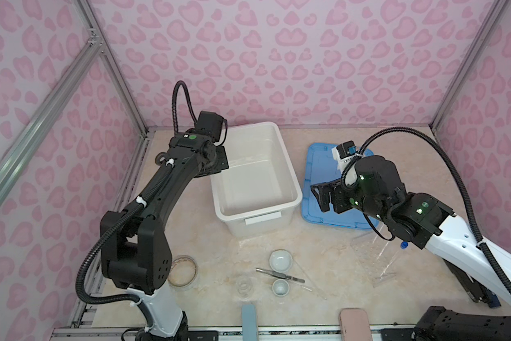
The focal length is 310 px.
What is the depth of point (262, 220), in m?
0.79
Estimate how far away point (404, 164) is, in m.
1.11
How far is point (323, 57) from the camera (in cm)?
103.7
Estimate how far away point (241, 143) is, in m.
1.03
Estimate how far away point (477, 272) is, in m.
0.46
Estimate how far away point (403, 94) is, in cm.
114.8
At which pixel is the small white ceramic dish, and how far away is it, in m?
(280, 287), 0.832 m
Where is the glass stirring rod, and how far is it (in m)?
(300, 266), 0.880 m
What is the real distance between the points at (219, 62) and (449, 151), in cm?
94.1
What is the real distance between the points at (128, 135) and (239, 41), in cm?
56.3
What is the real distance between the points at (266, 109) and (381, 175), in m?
0.74
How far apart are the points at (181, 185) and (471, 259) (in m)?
0.50
